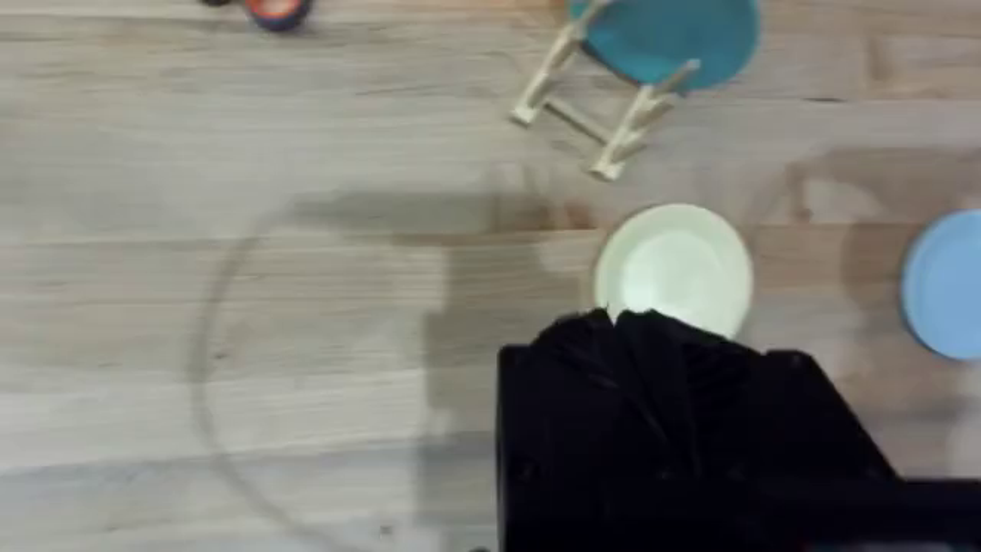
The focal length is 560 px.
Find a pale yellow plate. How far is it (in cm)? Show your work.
Pixel: (673, 272)
Edge pixels: (599, 253), (753, 278)
Apparent span = sqrt((753 - 599)**2 + (278 - 253)**2) = 156 px
Real span ~ 11.4 cm
Distance from the camera = focal length * real span / apparent span = 560 * 11.4 / 156 = 40.9 cm
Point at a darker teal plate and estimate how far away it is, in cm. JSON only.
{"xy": [672, 36], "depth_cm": 33.2}
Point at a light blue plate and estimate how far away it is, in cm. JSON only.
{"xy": [948, 287], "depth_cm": 42.2}
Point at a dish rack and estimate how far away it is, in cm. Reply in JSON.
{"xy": [626, 141], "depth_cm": 37.7}
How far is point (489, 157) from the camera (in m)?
0.378
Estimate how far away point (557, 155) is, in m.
0.384
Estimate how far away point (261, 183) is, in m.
0.360
